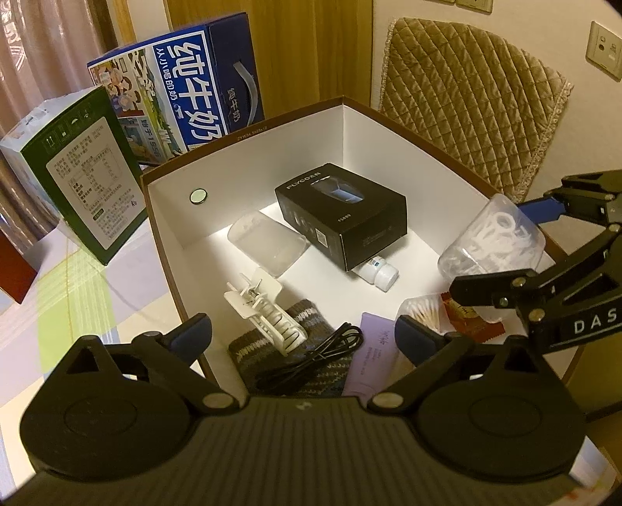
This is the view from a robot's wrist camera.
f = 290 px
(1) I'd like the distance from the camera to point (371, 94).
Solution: 734 millimetres
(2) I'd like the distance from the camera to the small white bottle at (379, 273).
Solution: 267 millimetres
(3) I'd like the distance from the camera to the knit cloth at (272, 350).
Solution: 228 millimetres
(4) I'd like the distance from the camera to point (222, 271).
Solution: 305 millimetres
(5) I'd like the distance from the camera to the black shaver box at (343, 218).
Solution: 245 millimetres
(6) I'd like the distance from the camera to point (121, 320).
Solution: 277 millimetres
